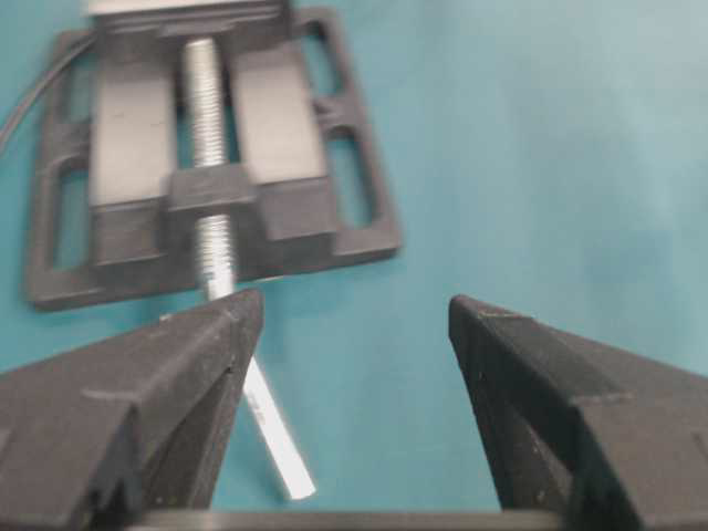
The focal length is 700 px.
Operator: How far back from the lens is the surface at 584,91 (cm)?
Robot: 39.6 centimetres
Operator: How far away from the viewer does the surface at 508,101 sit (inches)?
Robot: 15.3 inches
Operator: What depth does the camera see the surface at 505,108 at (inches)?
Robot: 15.2 inches
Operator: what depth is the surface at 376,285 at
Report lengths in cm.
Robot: 31.0 centimetres
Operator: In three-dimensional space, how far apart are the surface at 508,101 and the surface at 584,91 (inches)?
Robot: 1.8 inches
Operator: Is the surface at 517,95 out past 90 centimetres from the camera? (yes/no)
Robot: No
